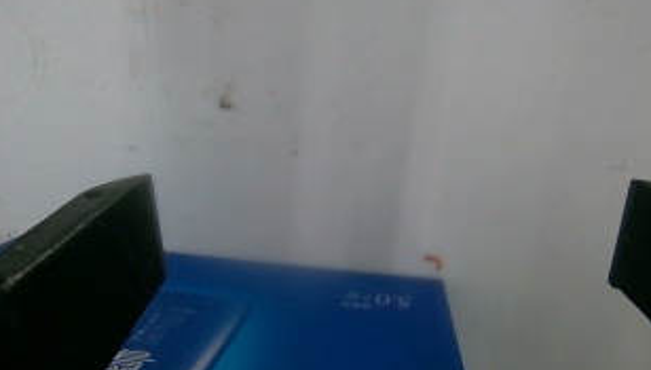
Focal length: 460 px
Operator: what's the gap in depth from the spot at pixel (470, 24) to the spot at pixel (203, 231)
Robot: 0.046 m
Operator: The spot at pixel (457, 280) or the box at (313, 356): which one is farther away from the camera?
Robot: the spot at pixel (457, 280)
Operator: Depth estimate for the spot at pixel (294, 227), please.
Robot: 0.249 m
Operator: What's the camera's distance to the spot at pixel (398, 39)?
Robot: 0.216 m
